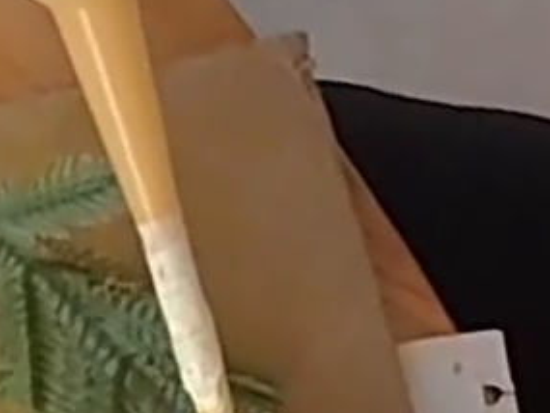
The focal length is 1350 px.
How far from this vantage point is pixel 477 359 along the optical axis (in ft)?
0.904

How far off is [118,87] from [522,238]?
39.9cm

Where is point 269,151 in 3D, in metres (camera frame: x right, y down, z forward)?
(-0.001, -0.012, 0.285)

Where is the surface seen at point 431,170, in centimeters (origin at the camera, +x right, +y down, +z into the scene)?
(6.9, -1.6, 59.5)

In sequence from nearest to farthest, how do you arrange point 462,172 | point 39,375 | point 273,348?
point 39,375, point 273,348, point 462,172

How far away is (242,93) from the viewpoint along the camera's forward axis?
28.9 centimetres

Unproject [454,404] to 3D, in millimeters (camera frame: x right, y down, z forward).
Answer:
(37, 40, 273)

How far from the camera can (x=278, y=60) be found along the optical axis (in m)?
0.290

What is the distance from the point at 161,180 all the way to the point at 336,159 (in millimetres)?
76

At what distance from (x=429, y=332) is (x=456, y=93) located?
0.903m

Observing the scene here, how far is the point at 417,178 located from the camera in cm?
59.6

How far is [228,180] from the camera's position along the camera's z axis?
281 millimetres

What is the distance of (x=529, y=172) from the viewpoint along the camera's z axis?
1.919 ft

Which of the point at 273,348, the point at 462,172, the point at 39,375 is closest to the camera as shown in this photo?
the point at 39,375

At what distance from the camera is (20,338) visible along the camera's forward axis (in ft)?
0.799

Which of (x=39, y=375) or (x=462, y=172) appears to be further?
(x=462, y=172)

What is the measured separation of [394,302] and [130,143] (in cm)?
8.7

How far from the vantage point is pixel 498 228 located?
58.8 cm

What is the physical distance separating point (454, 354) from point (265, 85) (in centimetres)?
6.9

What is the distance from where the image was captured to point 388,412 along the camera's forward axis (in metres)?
0.269

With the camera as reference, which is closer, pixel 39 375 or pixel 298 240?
pixel 39 375
